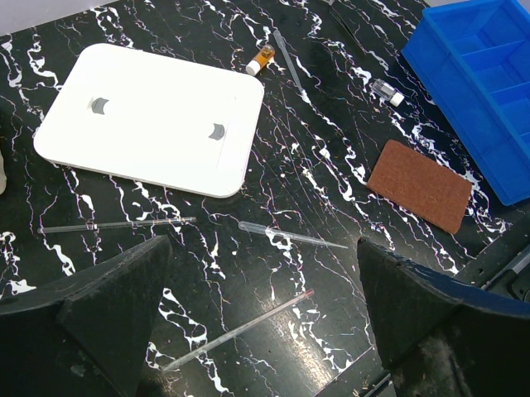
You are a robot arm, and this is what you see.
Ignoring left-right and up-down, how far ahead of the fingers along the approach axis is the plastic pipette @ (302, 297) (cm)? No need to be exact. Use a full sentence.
The fingertips would draw even with the plastic pipette @ (302, 297) after a forward move of 9 centimeters.
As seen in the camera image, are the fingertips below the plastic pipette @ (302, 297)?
No.
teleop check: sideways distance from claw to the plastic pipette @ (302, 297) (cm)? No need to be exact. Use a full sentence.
For the fingers to line up with the plastic pipette @ (302, 297), the hand should shift 5 centimeters right.
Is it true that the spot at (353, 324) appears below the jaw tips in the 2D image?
Yes.
